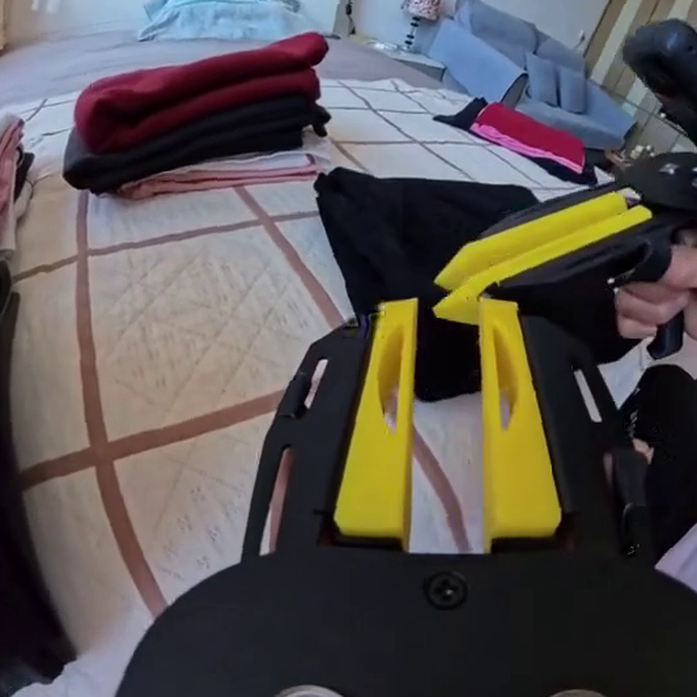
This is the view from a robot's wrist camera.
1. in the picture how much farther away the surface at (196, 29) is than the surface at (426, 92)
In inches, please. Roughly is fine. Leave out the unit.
8
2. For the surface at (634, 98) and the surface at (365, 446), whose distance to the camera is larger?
surface at (634, 98)
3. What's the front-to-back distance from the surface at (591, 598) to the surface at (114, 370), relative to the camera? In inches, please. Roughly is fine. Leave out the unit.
8
